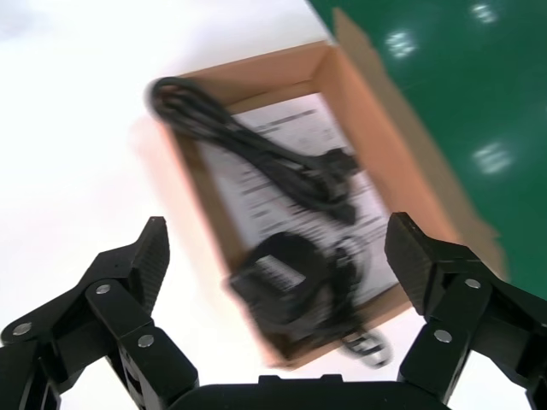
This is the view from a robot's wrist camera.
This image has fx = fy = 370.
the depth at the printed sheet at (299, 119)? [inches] Relative to the camera, the printed sheet at (299, 119) sits at a depth of 15.4 in.
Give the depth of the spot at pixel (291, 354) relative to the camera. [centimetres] Along the camera's viewing axis, the spot at pixel (291, 354) is 28.1 cm out.
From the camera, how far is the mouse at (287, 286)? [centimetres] Measured from the camera, the mouse at (287, 286) is 25.7 cm away.
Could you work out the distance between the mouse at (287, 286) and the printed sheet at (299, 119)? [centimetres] A string stretched from the mouse at (287, 286) to the printed sheet at (299, 119) would measure 19.9 cm.
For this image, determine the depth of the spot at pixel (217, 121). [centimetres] The estimated depth of the spot at pixel (217, 121) from the camera is 29.4 cm.
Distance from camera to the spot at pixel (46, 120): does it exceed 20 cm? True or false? true
